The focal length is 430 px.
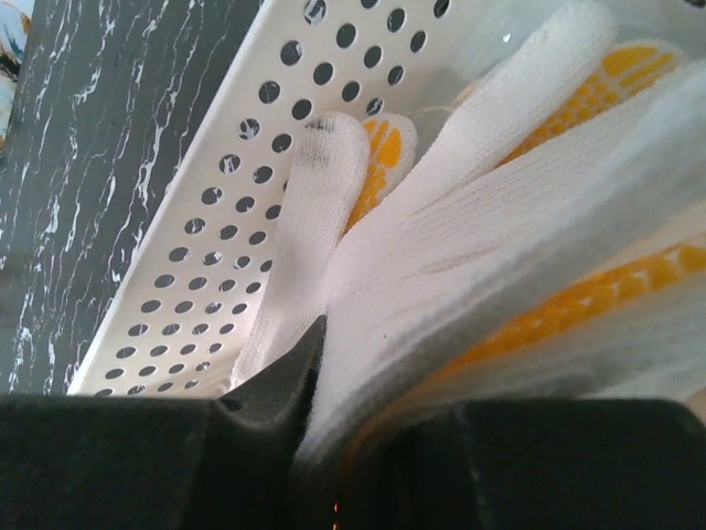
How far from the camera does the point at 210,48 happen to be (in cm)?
30.0

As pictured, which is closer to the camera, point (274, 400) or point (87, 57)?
point (274, 400)

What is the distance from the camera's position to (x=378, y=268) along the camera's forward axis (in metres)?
0.13

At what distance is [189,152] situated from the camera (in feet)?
0.51

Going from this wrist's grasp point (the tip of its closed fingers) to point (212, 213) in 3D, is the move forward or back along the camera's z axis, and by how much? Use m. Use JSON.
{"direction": "forward", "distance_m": 0.025}

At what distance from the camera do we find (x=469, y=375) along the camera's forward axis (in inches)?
2.64

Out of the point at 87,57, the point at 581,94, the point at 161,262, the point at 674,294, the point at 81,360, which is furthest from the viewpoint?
the point at 87,57

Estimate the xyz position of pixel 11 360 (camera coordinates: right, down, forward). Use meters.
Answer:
(-0.406, 0.108, 0.507)

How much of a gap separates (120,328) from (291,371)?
0.13m

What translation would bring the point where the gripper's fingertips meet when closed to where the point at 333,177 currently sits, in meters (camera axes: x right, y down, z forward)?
(-0.005, -0.053, 0.008)

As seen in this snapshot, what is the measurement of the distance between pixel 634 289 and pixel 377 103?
0.472 ft

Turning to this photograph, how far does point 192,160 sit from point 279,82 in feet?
0.14

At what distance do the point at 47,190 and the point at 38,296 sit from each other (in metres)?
0.12

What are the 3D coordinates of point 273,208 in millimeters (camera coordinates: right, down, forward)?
(-35, -27, 190)

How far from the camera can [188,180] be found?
0.16 meters

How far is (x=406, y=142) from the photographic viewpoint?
14.8cm

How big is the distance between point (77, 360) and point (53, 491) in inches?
17.34

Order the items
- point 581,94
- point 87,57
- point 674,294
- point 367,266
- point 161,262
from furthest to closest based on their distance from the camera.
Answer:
point 87,57, point 161,262, point 367,266, point 581,94, point 674,294

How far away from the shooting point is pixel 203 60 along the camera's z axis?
0.30 meters

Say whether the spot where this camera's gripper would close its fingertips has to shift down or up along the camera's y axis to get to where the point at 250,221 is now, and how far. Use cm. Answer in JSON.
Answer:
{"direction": "up", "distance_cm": 4.1}

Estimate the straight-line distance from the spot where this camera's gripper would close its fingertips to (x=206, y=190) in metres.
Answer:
0.07

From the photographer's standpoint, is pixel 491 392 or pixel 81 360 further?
pixel 81 360

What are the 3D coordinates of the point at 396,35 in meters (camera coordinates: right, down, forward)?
(0.016, -0.089, 0.163)

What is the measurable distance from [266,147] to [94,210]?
1.005 feet

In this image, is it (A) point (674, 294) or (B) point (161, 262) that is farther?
(B) point (161, 262)

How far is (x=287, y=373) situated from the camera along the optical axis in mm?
92

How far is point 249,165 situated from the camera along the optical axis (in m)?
0.17
